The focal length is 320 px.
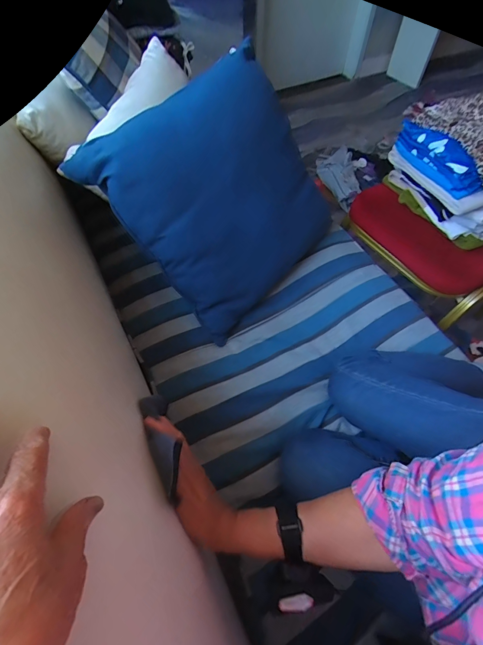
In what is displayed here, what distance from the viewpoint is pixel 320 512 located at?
14.28 inches

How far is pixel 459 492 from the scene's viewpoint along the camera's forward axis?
0.27 meters

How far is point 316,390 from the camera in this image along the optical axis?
68.1 centimetres

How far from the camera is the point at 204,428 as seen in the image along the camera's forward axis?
603mm

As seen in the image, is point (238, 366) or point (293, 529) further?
point (238, 366)

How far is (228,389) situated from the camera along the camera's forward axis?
0.66m

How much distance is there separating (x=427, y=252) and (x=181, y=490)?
2.659 feet

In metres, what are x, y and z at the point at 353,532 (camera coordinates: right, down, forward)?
(0.120, 0.224, 0.341)

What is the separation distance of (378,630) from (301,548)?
0.802ft

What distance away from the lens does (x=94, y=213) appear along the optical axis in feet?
2.70

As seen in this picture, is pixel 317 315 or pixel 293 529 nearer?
pixel 293 529

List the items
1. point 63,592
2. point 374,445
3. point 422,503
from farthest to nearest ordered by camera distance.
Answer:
point 374,445, point 422,503, point 63,592

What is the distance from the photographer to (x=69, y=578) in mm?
168

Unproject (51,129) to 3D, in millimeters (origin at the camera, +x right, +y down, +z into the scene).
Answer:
(-395, -400, 664)

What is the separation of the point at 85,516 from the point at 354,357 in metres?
0.56

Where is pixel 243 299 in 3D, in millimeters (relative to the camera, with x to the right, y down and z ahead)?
(6, -53, 746)

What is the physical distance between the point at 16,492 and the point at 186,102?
0.71 m

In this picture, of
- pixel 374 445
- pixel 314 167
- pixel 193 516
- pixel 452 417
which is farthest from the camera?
pixel 314 167

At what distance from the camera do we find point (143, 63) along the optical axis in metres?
0.73

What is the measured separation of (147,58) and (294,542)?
0.97 m

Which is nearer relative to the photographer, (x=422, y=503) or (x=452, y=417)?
(x=422, y=503)

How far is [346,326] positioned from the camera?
0.76m

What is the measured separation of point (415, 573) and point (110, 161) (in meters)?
0.70
